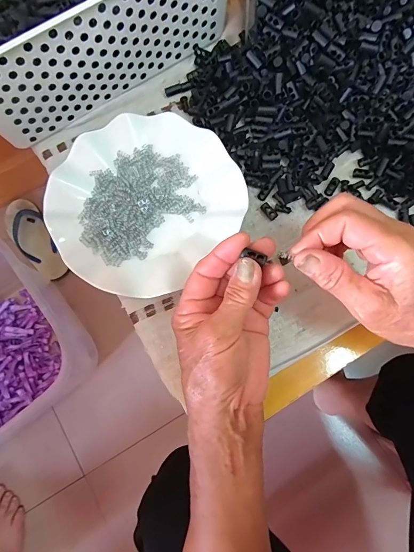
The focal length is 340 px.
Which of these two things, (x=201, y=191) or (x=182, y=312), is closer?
(x=182, y=312)

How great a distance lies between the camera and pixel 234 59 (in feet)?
1.127

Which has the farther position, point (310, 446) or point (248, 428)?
point (310, 446)

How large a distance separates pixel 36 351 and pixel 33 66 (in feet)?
2.121

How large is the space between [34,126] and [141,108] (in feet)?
0.363

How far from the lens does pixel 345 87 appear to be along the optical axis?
0.339m

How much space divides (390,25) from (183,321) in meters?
0.343

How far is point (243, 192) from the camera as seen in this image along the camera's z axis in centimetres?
32.4

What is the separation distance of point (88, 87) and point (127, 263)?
181 mm

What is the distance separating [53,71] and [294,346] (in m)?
0.328

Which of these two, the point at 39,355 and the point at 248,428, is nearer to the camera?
the point at 248,428

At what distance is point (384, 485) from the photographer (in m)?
0.712

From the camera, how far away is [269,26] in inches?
12.58

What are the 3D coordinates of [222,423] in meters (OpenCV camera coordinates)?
(0.011, 0.103, 0.236)

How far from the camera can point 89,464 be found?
77.3 cm

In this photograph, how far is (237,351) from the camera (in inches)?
9.16

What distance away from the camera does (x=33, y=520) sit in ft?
2.386

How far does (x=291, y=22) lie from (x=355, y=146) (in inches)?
5.18

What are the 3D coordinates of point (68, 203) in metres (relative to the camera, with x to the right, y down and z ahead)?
(-0.136, -0.071, 0.330)

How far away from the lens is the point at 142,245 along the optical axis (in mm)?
329

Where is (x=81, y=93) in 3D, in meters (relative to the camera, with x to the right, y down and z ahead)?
(-0.125, -0.182, 0.337)

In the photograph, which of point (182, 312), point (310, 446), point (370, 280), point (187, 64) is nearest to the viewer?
point (370, 280)

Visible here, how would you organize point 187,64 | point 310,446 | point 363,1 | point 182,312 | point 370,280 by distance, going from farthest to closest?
point 310,446
point 187,64
point 363,1
point 182,312
point 370,280
